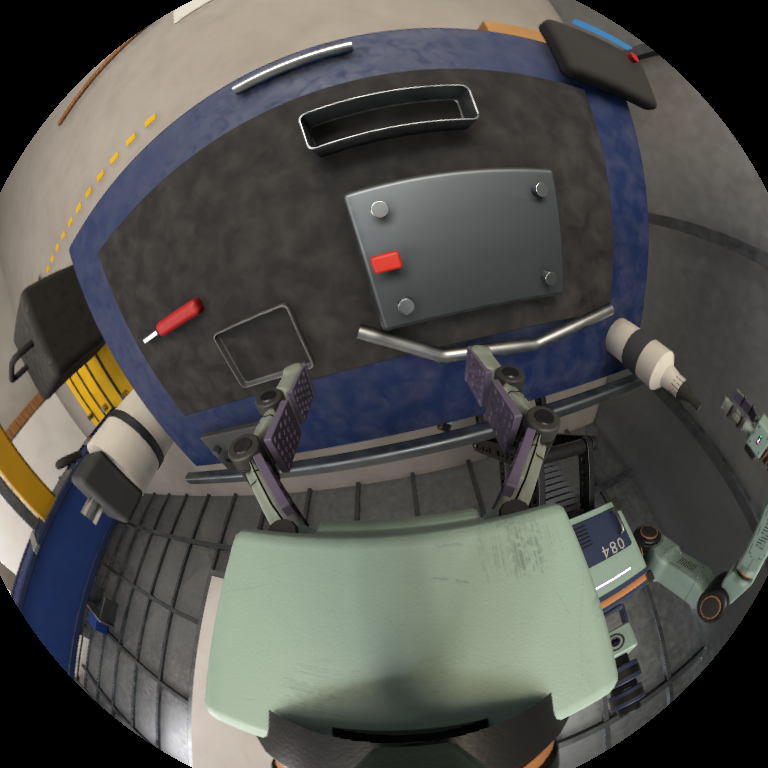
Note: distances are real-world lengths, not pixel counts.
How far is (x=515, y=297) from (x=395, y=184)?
0.745 feet

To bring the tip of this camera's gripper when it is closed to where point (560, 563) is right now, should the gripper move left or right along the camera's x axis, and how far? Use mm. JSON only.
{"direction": "right", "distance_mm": 32}

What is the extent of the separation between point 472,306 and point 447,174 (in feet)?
0.607

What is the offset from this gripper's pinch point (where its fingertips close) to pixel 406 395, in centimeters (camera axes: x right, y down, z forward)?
(4.0, 2.5, 34.9)

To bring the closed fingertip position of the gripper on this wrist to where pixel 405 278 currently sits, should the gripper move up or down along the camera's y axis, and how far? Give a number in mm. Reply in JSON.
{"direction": "up", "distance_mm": 134}

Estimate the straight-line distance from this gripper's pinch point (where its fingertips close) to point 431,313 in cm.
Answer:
23.5

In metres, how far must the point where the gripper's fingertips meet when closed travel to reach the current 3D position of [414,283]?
0.225

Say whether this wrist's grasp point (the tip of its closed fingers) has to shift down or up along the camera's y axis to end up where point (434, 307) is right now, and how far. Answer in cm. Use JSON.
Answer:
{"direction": "up", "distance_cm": 10.2}

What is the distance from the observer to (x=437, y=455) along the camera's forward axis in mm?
1876

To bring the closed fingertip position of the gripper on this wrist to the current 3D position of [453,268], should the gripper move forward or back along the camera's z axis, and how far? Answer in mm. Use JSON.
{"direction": "forward", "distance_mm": 169}

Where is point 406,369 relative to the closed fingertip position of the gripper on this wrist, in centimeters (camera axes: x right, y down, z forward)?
(3.7, -2.2, 31.6)

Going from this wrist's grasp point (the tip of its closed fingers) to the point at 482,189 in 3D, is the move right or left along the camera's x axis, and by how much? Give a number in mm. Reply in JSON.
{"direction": "right", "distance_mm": 122}

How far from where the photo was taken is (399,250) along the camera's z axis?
0.968 feet

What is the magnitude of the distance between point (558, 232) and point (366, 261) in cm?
28.3

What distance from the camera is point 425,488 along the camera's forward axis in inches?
74.15

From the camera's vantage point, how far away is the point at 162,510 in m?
2.173

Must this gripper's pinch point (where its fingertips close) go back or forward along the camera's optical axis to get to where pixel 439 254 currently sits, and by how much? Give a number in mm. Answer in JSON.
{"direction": "forward", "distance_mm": 158}

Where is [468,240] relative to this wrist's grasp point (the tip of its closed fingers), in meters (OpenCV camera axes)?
(0.106, -0.182, 0.146)

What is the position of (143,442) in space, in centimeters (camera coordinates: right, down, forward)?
(-80.9, 19.7, 58.7)

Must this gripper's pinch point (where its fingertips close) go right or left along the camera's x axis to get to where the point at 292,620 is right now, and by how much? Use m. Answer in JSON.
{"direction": "left", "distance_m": 0.019}
